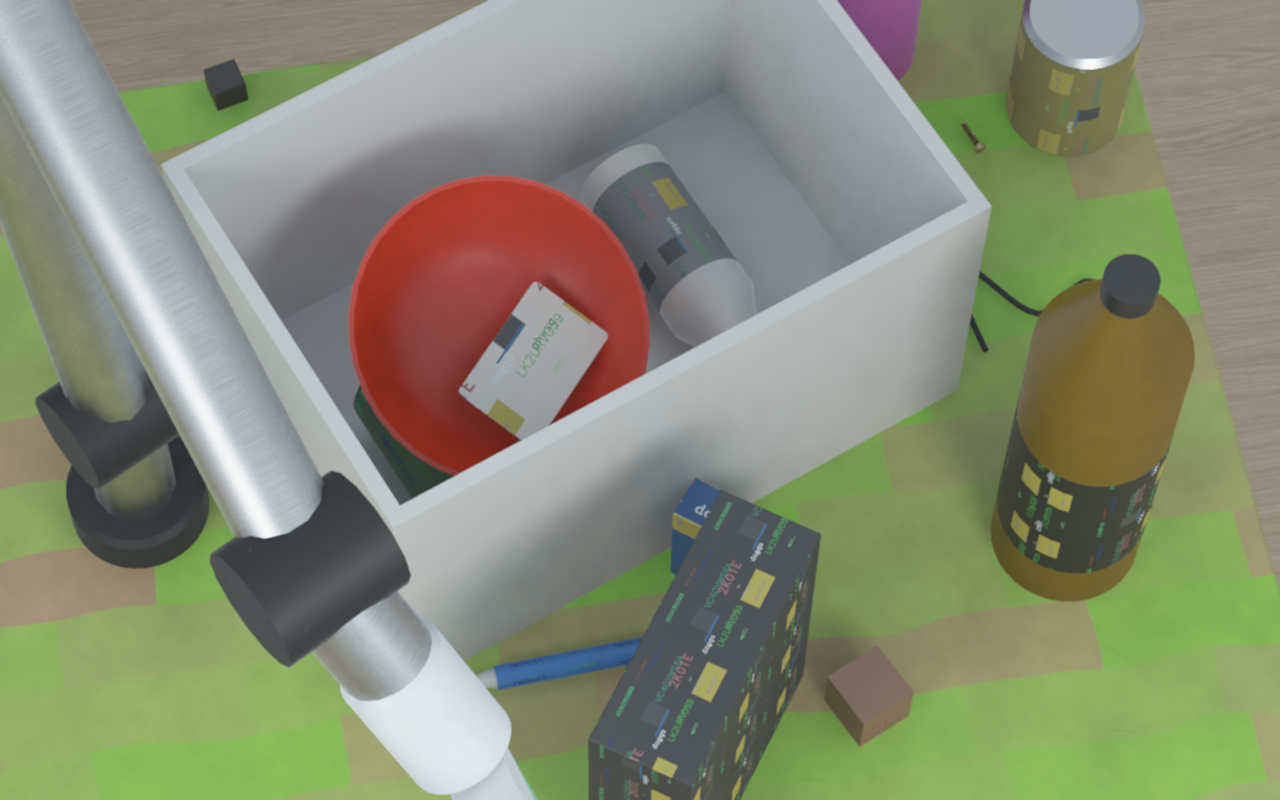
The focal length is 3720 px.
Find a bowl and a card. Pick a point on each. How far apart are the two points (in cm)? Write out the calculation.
Bowl: at (466, 297), depth ≈ 216.1 cm
Card: at (533, 363), depth ≈ 214.1 cm
Gap across the image ≈ 5.5 cm
Depth gap = 216.1 - 214.1 = 2.0 cm
Distance = sqrt(gap across the image^2 + depth gap^2) = sqrt(5.5^2 + 2.0^2) = 5.9 cm
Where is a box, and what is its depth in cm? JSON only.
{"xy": [711, 663], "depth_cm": 195.6}
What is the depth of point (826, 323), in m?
2.061
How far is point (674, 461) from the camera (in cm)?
210.0
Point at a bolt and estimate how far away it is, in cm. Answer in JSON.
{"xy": [973, 138], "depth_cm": 232.7}
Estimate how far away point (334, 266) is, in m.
2.247
